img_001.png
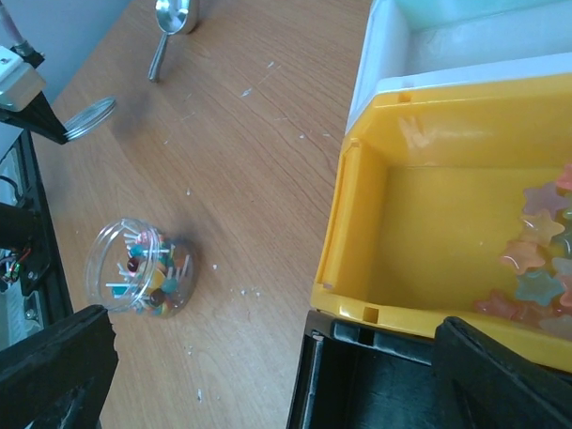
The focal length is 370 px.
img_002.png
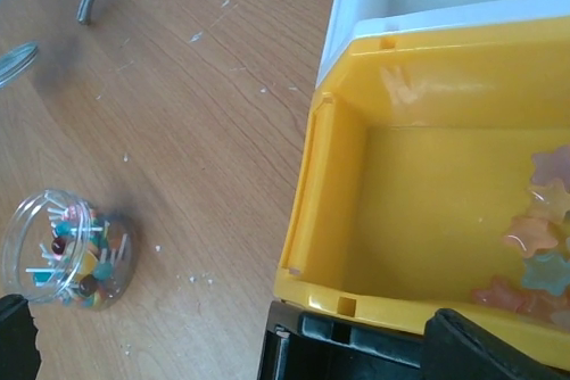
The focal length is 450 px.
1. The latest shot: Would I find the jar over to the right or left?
left
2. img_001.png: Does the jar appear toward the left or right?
left
